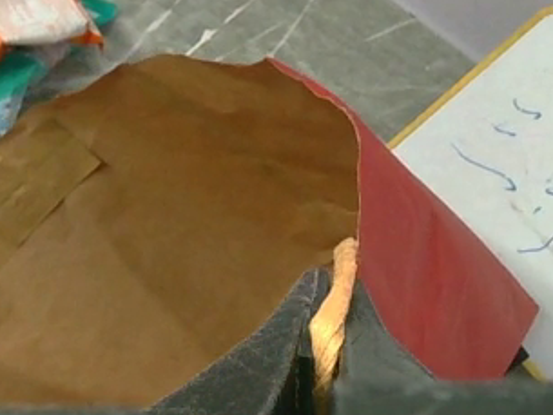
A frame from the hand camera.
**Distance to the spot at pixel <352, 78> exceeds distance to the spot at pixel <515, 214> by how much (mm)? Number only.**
107

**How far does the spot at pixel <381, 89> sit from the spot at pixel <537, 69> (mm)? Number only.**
152

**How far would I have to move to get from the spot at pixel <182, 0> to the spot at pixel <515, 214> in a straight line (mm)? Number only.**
345

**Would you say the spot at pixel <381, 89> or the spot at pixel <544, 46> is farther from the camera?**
spot at pixel <381, 89>

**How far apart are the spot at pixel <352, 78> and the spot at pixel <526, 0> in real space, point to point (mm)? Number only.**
169

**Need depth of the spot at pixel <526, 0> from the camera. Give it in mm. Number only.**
609

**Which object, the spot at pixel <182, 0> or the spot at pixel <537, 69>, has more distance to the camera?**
spot at pixel <182, 0>

